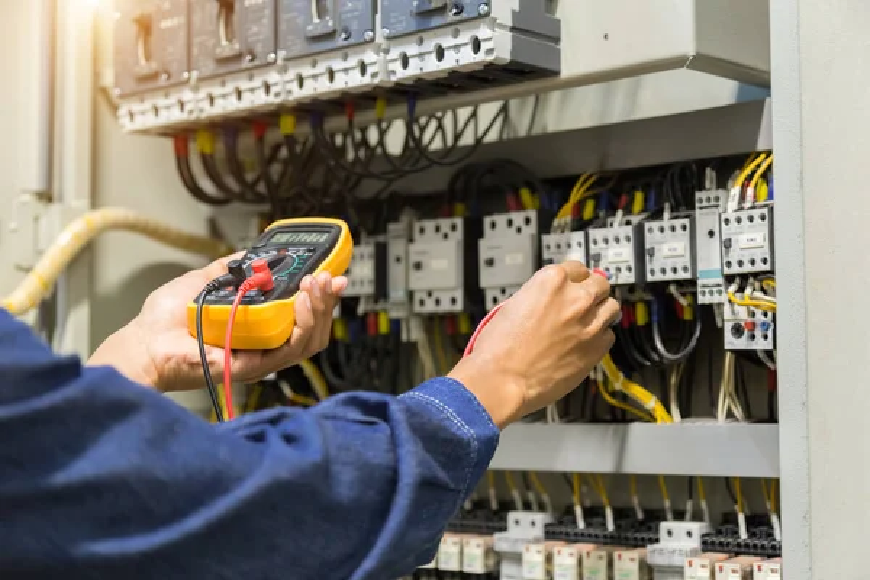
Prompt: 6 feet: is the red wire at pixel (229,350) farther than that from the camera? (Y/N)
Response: N

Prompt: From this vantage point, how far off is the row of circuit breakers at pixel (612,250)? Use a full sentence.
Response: The row of circuit breakers at pixel (612,250) has a depth from the camera of 4.6 feet.

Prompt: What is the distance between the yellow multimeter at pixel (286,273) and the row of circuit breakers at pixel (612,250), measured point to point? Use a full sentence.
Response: The row of circuit breakers at pixel (612,250) lies at a distance from the yellow multimeter at pixel (286,273) of about 1.0 feet.

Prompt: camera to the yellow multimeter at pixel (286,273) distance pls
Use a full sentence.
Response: Measured from the camera, the yellow multimeter at pixel (286,273) is 4.0 feet away.

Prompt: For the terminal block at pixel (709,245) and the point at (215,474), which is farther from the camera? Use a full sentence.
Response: Of the terminal block at pixel (709,245) and the point at (215,474), the one sitting further away is the terminal block at pixel (709,245).

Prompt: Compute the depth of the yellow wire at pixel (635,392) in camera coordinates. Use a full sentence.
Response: The yellow wire at pixel (635,392) sits 4.7 feet from the camera.

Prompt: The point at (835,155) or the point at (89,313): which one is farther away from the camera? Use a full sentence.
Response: In terms of distance to the camera, between the point at (835,155) and the point at (89,313) the larger belongs to the point at (89,313).

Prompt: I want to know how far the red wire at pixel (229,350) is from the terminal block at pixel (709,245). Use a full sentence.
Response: In the real scene, the red wire at pixel (229,350) and the terminal block at pixel (709,245) are separated by 1.4 feet, point to point.

